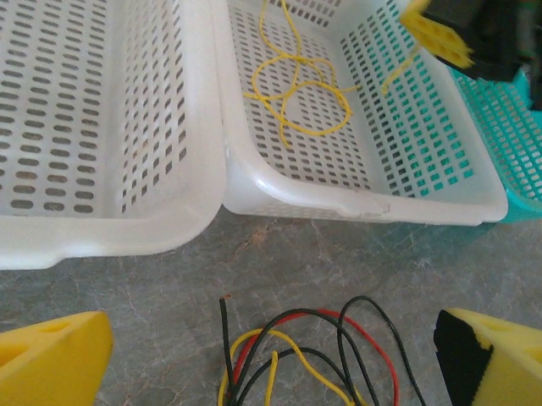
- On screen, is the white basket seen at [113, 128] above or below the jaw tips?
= above
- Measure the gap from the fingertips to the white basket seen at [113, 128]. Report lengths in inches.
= 7.9
